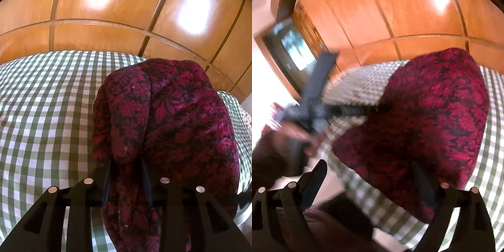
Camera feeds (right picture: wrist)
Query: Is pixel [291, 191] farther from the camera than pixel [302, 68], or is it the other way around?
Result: pixel [302, 68]
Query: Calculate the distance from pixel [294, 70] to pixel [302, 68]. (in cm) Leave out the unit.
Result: 26
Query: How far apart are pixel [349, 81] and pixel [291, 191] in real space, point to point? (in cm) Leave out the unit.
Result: 68
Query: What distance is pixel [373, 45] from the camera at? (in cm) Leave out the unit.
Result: 58
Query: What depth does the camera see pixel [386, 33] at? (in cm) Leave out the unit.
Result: 48
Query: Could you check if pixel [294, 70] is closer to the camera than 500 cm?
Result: Yes.
